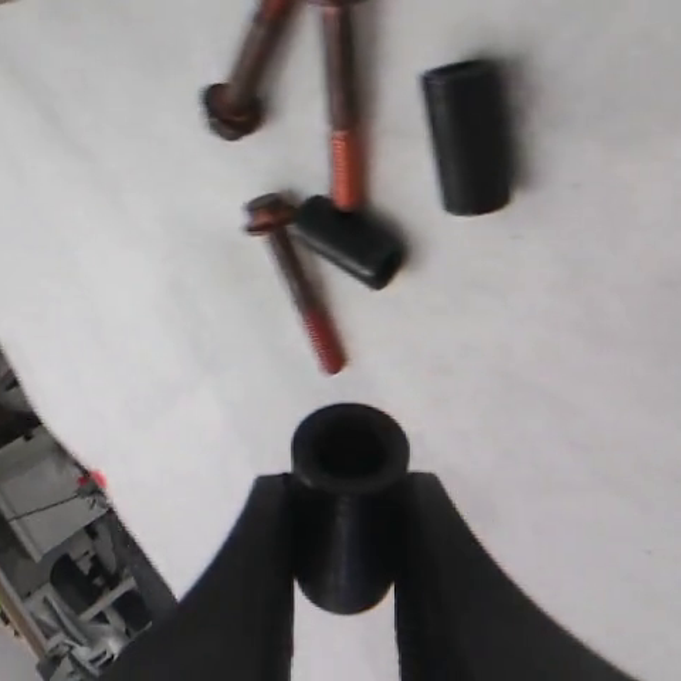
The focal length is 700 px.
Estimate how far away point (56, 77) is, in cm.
28.3
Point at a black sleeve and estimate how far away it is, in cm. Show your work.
Location: (348, 545)
Edge pixels: (350, 403), (350, 615)
Size in the image = 615 - 403 = 212 px
Actual size ≈ 3.3 cm
Depth = focal length × actual size / size in the image = 700 × 3.3 / 212 = 10.9 cm
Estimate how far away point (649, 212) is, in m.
0.149
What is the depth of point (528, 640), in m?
0.072
